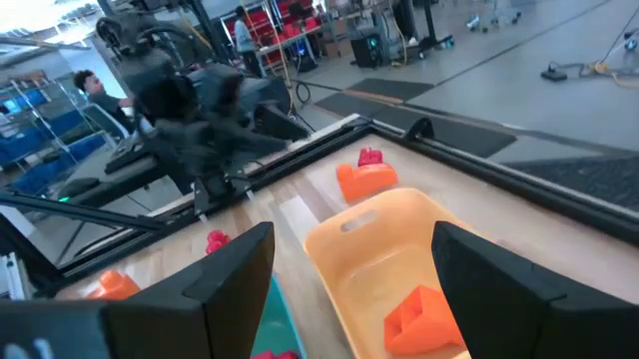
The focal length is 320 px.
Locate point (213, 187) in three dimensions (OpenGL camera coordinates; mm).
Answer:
(-229, -15, -668)

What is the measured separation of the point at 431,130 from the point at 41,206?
735 mm

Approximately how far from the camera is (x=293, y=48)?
5.14m

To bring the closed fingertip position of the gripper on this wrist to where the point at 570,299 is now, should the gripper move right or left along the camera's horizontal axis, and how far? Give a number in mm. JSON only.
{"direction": "right", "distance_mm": 34}

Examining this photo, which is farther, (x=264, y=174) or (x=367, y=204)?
(x=264, y=174)

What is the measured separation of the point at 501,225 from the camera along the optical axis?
0.38 metres

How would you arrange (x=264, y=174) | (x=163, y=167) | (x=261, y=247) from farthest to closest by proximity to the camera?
(x=163, y=167), (x=264, y=174), (x=261, y=247)

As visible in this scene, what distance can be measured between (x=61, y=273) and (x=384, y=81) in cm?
407.2

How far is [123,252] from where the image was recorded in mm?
641

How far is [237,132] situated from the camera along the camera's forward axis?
1.252 ft

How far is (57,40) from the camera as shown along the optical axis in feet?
13.08

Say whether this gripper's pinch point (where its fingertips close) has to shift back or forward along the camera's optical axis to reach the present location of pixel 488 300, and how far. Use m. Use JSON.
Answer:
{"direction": "back", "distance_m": 0.035}

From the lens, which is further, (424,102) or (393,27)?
(393,27)

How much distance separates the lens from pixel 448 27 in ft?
16.25

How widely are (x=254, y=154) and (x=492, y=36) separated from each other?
4899 millimetres

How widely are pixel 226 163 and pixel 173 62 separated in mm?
139

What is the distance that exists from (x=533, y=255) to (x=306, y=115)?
3929mm

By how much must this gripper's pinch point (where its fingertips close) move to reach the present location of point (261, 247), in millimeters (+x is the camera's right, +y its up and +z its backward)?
(-28, 0, 21)

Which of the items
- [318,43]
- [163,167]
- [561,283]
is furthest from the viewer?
[318,43]

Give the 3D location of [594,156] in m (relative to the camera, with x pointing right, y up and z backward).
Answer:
(1.435, 0.130, -1.686)

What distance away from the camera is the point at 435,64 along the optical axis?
4.09 metres

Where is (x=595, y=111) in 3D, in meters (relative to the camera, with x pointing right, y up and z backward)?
(1.729, 0.442, -2.024)

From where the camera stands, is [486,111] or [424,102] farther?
[424,102]

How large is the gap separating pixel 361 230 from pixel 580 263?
8.44 inches

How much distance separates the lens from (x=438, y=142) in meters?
0.57

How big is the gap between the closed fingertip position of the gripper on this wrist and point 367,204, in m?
0.27

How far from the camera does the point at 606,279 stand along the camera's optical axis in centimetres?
28.3
